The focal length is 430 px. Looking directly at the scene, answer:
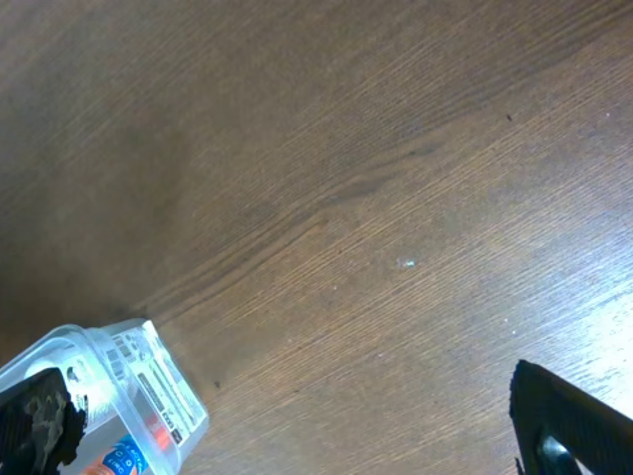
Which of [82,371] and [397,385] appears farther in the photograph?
[397,385]

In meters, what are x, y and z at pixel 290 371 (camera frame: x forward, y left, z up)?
(0.341, 0.021, -0.107)

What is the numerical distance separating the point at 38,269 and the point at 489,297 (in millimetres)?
384

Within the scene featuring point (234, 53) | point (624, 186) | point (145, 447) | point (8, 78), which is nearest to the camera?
point (145, 447)

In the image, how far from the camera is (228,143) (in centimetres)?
34.4

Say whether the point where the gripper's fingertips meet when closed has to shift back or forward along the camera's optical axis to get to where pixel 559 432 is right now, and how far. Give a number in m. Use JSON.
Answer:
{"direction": "back", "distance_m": 0.017}

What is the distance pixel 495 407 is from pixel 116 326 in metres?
0.29

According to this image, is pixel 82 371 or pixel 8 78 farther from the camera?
pixel 8 78

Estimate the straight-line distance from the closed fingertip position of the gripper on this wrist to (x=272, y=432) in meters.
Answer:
0.28

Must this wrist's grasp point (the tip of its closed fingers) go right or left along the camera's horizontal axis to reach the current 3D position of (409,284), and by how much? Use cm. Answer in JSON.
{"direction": "right", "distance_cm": 7.8}

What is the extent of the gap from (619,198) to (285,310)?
245 mm

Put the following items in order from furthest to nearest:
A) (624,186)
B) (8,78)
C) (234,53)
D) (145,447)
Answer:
(8,78), (234,53), (624,186), (145,447)

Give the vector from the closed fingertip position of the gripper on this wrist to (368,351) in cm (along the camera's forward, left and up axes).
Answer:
(23.8, -4.9, -5.3)

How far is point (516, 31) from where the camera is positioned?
1.029ft

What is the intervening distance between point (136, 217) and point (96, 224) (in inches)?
1.58

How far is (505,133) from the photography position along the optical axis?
0.32m

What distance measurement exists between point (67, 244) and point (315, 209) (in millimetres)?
228

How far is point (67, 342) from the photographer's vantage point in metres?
0.26

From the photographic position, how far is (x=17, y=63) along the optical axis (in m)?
0.37

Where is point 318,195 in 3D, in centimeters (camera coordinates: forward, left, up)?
(33.5, -0.1, 3.2)

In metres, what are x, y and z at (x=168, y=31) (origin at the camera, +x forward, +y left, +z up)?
(0.349, 0.125, 0.175)

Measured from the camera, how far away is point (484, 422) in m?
0.32

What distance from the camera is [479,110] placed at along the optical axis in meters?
0.32

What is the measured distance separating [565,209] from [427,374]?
5.94 inches

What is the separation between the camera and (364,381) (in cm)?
33.4

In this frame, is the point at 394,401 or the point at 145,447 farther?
the point at 394,401

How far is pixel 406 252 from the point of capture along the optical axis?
0.33 meters
